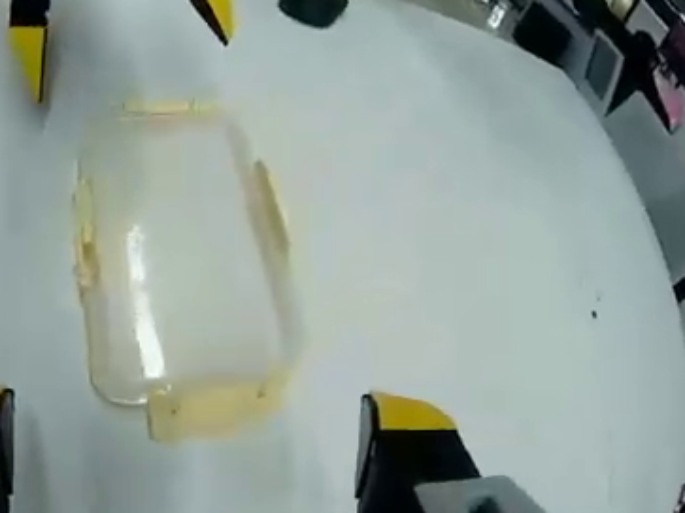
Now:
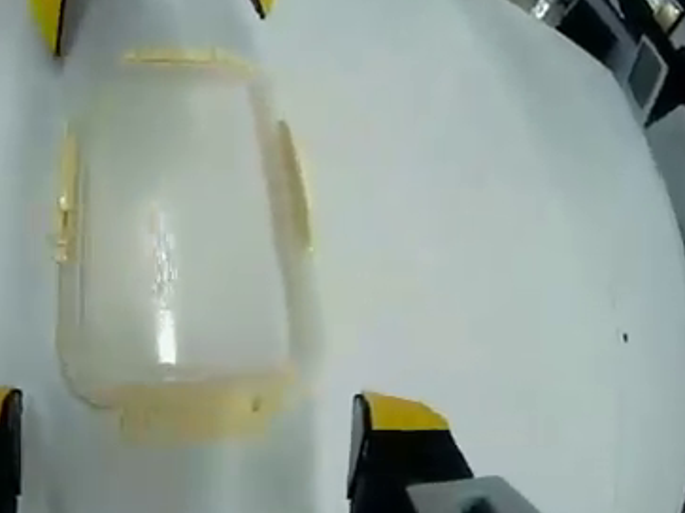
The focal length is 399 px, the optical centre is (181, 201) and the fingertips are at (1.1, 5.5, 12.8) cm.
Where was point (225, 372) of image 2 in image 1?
[226, 369]
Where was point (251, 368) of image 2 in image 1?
[249, 364]
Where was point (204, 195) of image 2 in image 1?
[191, 223]
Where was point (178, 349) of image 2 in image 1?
[184, 352]
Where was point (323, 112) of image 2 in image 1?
[290, 142]
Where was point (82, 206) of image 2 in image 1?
[97, 239]
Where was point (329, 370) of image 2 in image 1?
[317, 360]
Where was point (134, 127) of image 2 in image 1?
[124, 167]
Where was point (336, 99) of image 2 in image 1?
[301, 130]
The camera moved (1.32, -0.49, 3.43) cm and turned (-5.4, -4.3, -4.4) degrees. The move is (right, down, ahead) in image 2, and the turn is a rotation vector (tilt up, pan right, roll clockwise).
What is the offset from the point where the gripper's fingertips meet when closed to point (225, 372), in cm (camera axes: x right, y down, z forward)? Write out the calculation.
In image 1: (226, 369)
Lens distortion: small
With the camera's turn undone = (226, 369) rotated by (5.4, 4.3, 4.4) degrees = (243, 332)
Parallax in y = 332 - 372 = -40 px
Pixels from centre = 332 - 201 = 131 px
Depth = (focal length × move down - pixels from centre × move ahead) / parallax = (399 × (-0.49) - 131 × 3.43) / (-40) = (-195.51 - 449.33) / (-40) = -644.84 / (-40) = 16.1 cm
Right of the camera ≈ 1.9 cm
Down from the camera ≈ 7.4 cm
Offset = (right, down, depth) - fingertips = (1.9, 7.4, 16.1) - (1.1, 5.5, 12.8) = (0.8, 1.9, 3.3) cm
Between the fingers? no
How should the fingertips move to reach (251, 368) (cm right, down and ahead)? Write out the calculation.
In image 1: (249, 364)
Lens distortion: small
With the camera's turn undone = (249, 364) rotated by (5.4, 4.3, 4.4) degrees = (266, 329)
Parallax in y = 329 - 368 = -39 px
Pixels from centre = 329 - 201 = 128 px
Depth = (focal length × move down - pixels from centre × move ahead) / parallax = (399 × (-0.49) - 128 × 3.43) / (-39) = (-195.51 - 439.04) / (-39) = -634.55 / (-39) = 16.3 cm
Right of the camera ≈ 3.1 cm
Down from the camera ≈ 7.4 cm
Offset = (right, down, depth) - fingertips = (3.1, 7.4, 16.3) - (1.1, 5.5, 12.8) = (2.0, 1.9, 3.5) cm
Between the fingers? no
